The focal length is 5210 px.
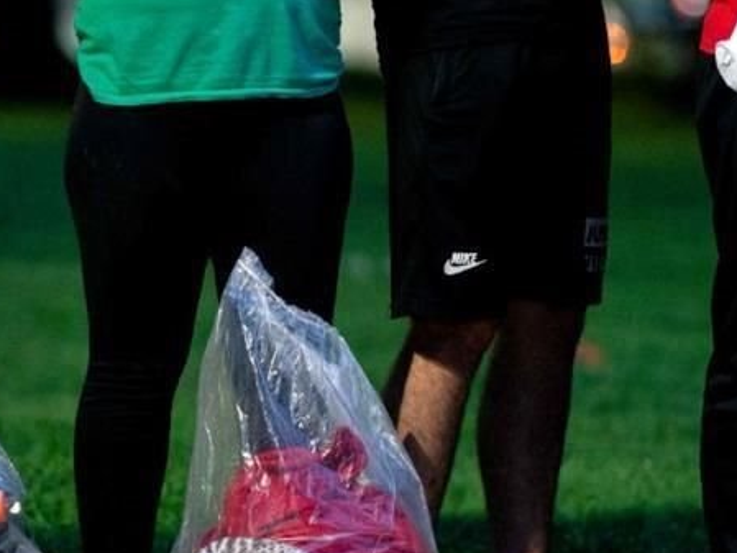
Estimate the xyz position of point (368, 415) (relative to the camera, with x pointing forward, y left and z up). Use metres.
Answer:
(10.16, 0.00, -0.27)

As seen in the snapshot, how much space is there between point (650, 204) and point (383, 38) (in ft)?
93.6

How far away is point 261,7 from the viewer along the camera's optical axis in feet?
32.9

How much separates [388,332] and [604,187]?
12570 mm

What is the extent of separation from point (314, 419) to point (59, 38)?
61.9m

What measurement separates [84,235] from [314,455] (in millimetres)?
638

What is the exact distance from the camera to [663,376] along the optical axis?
21.6 meters

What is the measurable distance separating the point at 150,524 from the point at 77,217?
0.64 metres

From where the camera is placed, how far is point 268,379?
10.1 meters

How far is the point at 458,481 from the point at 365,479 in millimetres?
6567

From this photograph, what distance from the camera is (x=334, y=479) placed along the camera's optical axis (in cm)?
1002

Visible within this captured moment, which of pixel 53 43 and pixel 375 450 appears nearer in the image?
pixel 375 450

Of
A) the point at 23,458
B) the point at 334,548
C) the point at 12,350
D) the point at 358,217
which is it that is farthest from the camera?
the point at 358,217

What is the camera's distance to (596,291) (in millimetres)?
10795

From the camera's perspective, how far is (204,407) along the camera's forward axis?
10143 mm

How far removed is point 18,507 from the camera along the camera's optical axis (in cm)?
987

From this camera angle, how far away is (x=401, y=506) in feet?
33.0

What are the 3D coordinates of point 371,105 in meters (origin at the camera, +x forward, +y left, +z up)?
(61.93, -0.04, 2.03)

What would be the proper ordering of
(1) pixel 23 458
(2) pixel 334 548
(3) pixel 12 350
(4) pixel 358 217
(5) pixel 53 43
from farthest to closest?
(5) pixel 53 43, (4) pixel 358 217, (3) pixel 12 350, (1) pixel 23 458, (2) pixel 334 548

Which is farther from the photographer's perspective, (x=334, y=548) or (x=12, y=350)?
(x=12, y=350)

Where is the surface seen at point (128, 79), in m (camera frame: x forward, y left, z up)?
(10.07, 0.46, 0.38)

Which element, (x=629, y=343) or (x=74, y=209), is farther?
(x=629, y=343)

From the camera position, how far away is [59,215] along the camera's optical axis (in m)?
33.2
